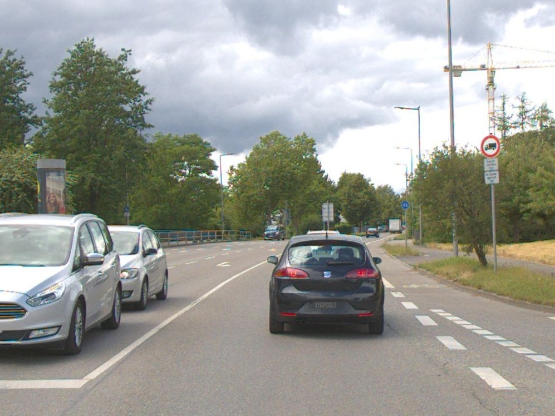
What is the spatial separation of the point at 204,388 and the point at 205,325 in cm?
595

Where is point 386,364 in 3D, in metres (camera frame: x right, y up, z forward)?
(1.27, -1.74, 10.42)

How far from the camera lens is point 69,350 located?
36.0ft

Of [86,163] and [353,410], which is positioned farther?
[86,163]

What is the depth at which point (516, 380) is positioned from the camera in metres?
9.18

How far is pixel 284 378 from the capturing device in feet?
30.7

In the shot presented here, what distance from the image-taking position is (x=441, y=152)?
2588 centimetres

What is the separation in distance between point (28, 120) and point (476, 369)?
66.0 m

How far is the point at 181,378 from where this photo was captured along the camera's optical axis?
30.5ft

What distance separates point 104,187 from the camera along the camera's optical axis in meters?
65.3

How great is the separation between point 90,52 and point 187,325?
196 feet

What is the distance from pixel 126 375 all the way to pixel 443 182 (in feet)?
56.4

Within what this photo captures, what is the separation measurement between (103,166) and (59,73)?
747 centimetres

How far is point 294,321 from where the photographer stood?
1248 centimetres

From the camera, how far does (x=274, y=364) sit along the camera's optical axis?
10302 mm

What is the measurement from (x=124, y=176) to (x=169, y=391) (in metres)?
59.7

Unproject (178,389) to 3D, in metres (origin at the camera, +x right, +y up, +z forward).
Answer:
(-0.96, -1.67, 8.73)

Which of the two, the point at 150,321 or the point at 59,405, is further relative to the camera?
the point at 150,321

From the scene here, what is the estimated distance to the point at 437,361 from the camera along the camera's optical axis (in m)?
10.6

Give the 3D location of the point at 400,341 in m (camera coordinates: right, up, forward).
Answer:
(1.72, -1.79, 12.48)

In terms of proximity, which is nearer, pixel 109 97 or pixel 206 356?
pixel 206 356

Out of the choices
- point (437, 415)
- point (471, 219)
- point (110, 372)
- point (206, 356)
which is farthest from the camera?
point (471, 219)

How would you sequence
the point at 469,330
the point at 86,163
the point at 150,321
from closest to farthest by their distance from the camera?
the point at 469,330, the point at 150,321, the point at 86,163
